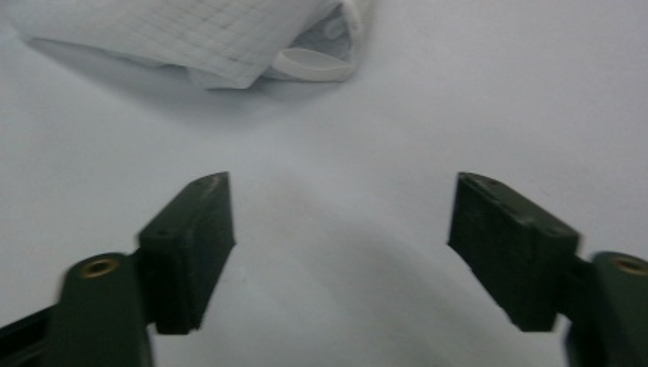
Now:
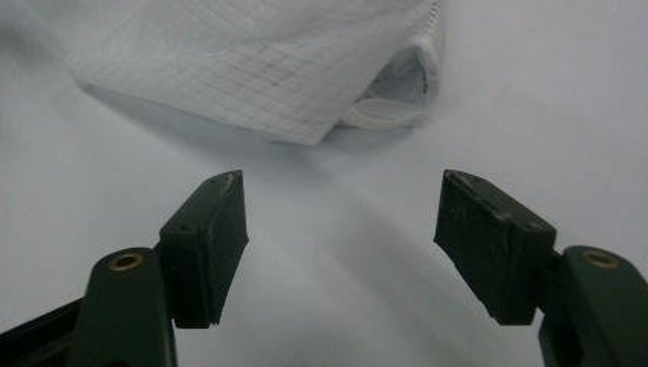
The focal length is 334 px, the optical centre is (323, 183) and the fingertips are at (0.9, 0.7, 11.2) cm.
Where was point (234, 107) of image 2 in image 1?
[168, 44]
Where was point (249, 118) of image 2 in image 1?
[183, 55]
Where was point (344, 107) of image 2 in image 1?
[272, 50]
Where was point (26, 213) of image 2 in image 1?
out of view
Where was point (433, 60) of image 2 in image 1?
[353, 15]
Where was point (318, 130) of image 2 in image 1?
[248, 70]
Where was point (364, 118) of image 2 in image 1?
[292, 65]
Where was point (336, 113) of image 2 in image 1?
[265, 56]
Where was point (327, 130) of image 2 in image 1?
[258, 73]
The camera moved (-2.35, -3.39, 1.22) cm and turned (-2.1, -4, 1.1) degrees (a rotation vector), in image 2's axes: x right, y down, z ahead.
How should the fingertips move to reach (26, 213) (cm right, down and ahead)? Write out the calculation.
Match in image 1: out of view, so can't triangulate
Depth: about 17.1 cm
Right of the camera: about -15.4 cm
Down from the camera: about 1.6 cm
From the fingertips = (right, down, depth) - fingertips = (-15.4, 1.6, 17.1) - (0.9, 0.7, 11.2) = (-16.3, 0.9, 5.9) cm
Between the fingers? no
